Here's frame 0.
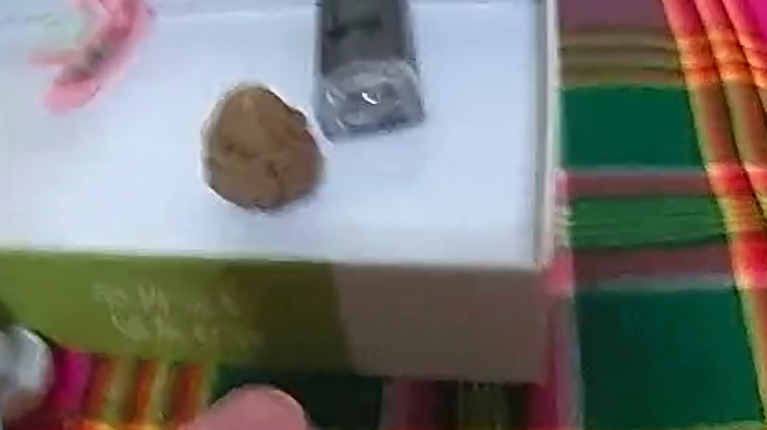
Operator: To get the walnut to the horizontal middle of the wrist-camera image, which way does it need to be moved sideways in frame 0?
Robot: Right.
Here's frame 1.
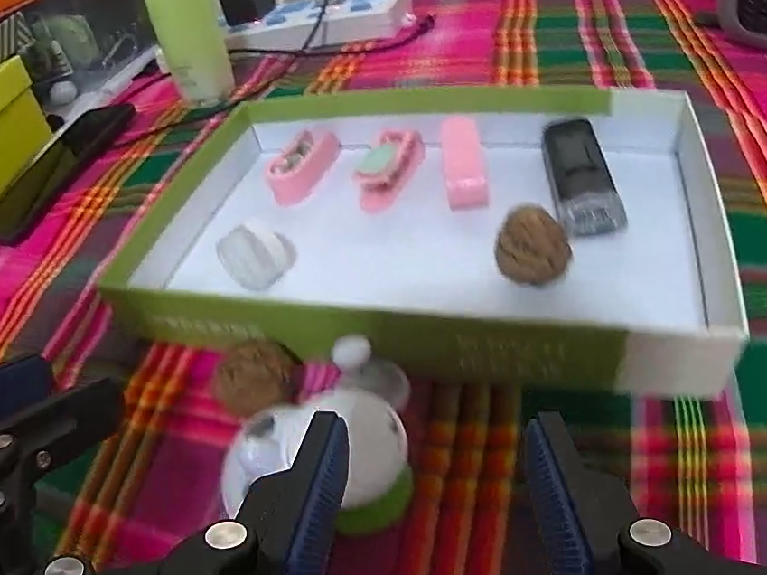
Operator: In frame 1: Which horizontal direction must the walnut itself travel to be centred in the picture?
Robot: Left.
